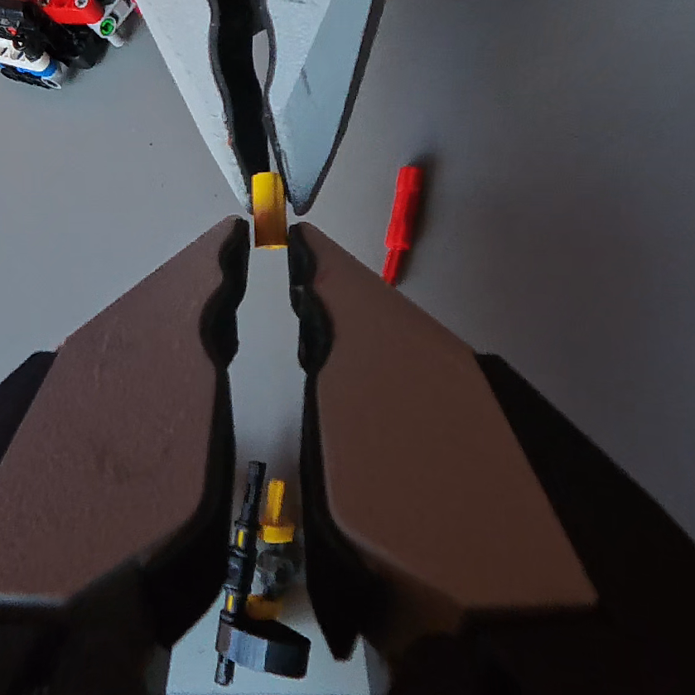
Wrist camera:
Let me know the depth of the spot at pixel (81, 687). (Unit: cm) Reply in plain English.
Relative to the camera, the spot at pixel (81, 687) sits at a depth of 5.7cm.

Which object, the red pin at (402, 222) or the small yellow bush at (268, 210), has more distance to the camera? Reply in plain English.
As for the red pin at (402, 222) and the small yellow bush at (268, 210), the farther away is the red pin.

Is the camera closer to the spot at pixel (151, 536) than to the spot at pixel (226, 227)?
yes

